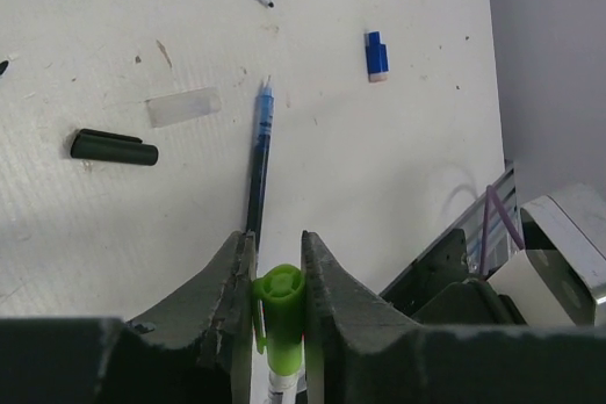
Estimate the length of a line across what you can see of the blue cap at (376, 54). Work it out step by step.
Real size: about 4.0 cm
Opposite edges: (374, 31), (379, 81)
Apparent size = sqrt((379 - 374)^2 + (81 - 31)^2) = 50 px
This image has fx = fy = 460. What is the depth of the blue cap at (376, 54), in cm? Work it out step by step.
Depth = focal length * real size / apparent size = 460 * 4.0 / 50 = 36.8 cm
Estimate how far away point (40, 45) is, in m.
0.197
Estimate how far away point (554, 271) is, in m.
0.161
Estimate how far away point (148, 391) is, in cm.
4.6
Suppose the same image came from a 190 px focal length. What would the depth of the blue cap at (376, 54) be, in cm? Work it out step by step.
Depth = focal length * real size / apparent size = 190 * 4.0 / 50 = 15.2 cm
